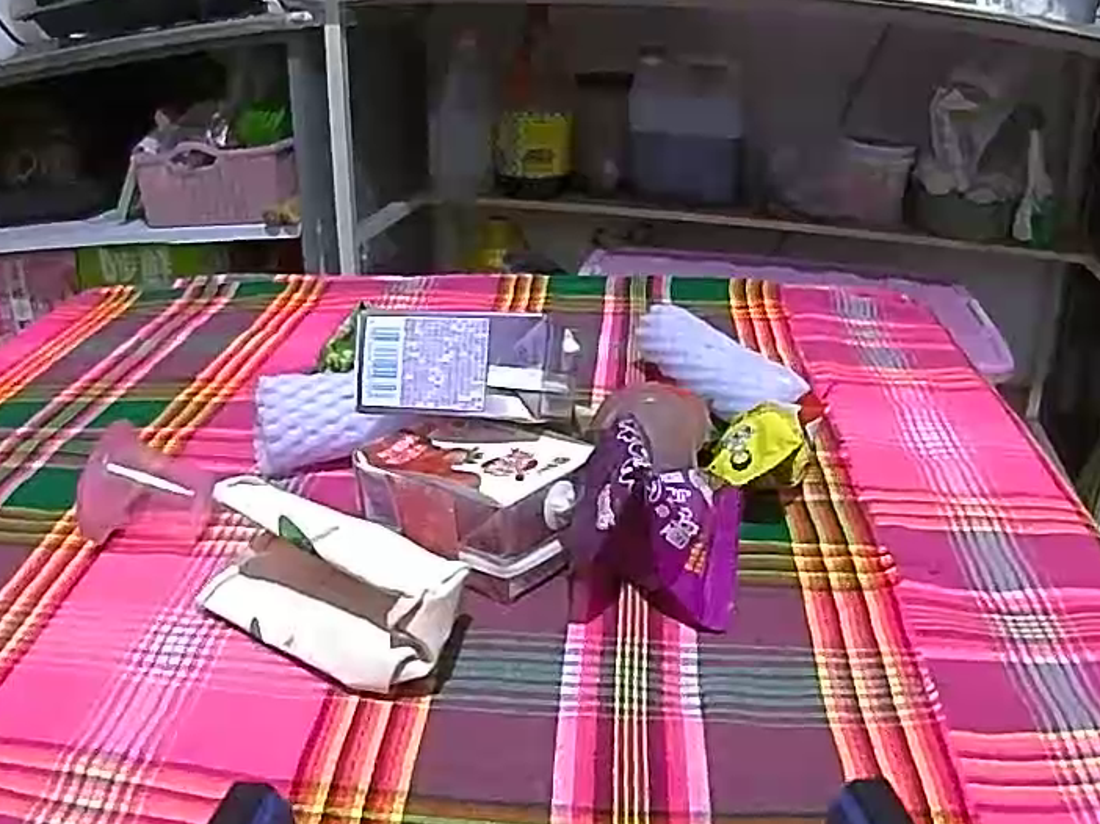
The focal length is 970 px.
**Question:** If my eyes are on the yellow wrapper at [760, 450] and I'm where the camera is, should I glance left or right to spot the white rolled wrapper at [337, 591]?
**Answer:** left

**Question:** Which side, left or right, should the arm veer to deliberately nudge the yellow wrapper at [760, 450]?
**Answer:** right

